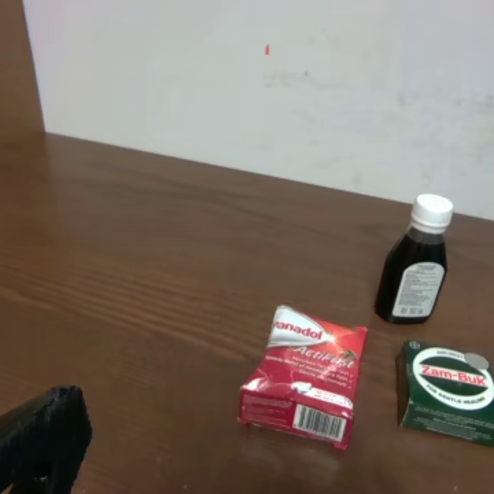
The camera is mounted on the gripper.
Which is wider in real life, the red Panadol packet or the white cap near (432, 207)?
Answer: The red Panadol packet
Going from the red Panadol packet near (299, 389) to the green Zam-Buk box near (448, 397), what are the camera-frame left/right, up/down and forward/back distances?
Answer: Right 96 millimetres, down 12 millimetres and forward 20 millimetres
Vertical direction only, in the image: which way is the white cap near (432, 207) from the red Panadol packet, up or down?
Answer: Up
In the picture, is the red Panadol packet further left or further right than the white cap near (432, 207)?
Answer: Left
